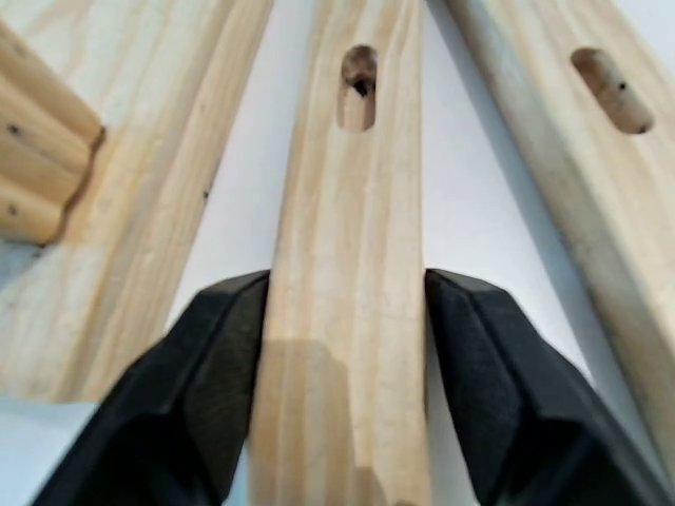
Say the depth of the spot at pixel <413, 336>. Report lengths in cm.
7.9 centimeters

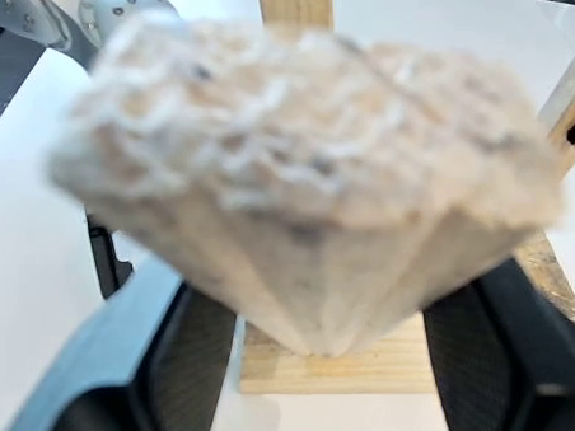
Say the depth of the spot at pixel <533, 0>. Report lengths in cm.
60.6 centimeters

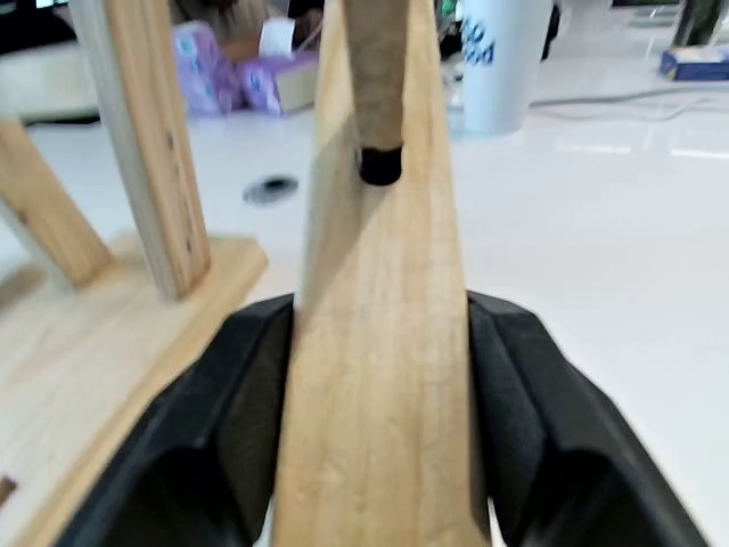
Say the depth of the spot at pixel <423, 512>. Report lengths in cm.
6.6 centimeters

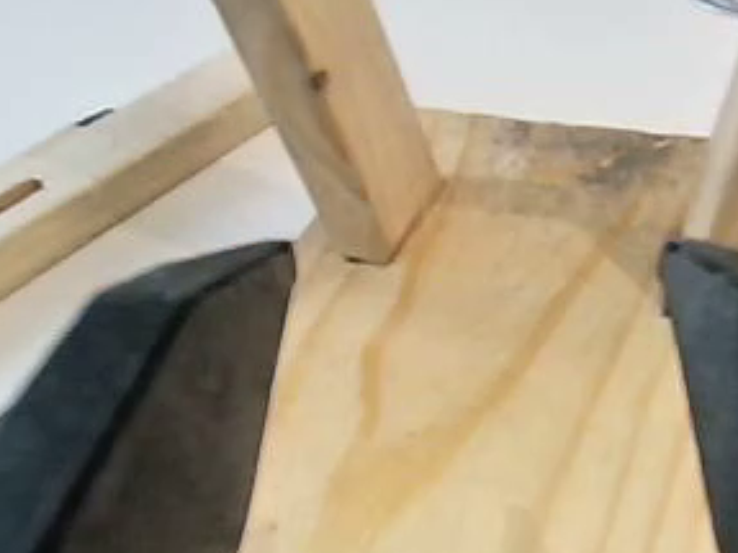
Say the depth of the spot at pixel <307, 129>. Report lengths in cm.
18.2 centimeters

